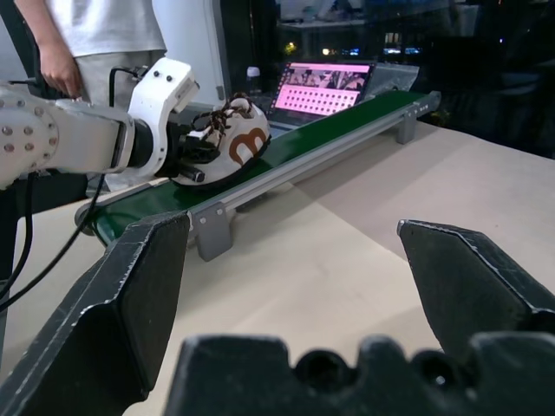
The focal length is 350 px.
(1) Is the width of the sneaker smaller than 200 mm? Yes or no?
Solution: yes
(2) What is the camera-frame offset (left/right, up/down, forward/back) of the sneaker located at column 218, row 151 relative to the green conveyor belt located at column 165, row 198? Measure in mm.
Solution: right 59 mm, up 56 mm, forward 14 mm
